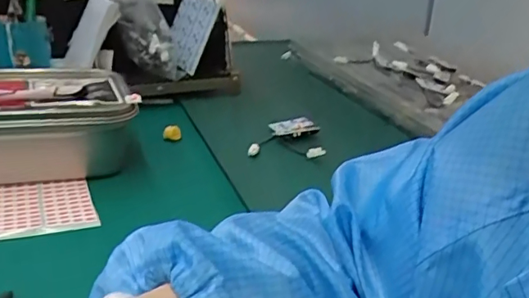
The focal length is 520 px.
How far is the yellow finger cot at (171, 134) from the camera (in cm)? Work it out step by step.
Edge pixels: (162, 134), (181, 134)
Physical span ≈ 2.6 cm
Span in pixels = 181 - 162 = 19 px
Depth = focal length × physical span / span in pixels = 520 × 2.6 / 19 = 71.2 cm
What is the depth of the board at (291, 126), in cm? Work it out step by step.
Edge pixels: (272, 134), (317, 125)
Physical span ≈ 6.3 cm
Span in pixels = √((317 - 272)² + (134 - 125)²) = 46 px
Depth = focal length × physical span / span in pixels = 520 × 6.3 / 46 = 71.2 cm
